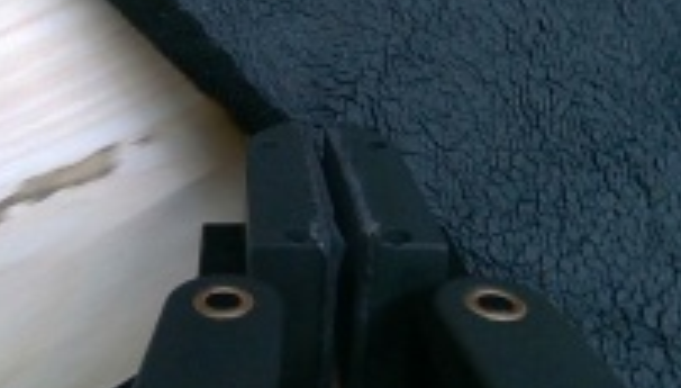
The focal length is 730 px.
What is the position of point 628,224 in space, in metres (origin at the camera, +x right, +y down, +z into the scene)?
(0.042, 0.004, 0.113)

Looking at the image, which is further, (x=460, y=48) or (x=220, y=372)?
(x=460, y=48)

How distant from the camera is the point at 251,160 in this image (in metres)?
0.093

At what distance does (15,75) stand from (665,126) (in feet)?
0.369

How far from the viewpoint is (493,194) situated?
11.2cm

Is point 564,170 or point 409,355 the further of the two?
point 564,170

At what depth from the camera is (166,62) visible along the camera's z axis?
0.127 meters

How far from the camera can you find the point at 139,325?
11.5cm

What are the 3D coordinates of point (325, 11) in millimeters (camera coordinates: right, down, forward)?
(-3, -32, 127)

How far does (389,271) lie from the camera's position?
7.9 centimetres

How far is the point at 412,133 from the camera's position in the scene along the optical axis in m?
0.115

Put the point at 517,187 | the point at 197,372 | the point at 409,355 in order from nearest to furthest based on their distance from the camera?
the point at 197,372 → the point at 409,355 → the point at 517,187

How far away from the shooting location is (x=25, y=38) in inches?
5.08

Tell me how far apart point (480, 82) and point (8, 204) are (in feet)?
0.267

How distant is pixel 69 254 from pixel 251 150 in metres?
0.042

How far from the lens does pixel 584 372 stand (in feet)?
0.219

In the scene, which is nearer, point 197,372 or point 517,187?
point 197,372

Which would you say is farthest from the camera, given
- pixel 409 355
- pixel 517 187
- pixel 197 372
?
pixel 517 187

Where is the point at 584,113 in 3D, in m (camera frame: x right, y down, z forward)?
(0.040, -0.014, 0.125)

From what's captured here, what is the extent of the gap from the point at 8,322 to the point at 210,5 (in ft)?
0.202

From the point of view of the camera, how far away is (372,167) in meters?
0.093

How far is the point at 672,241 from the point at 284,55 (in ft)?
0.211
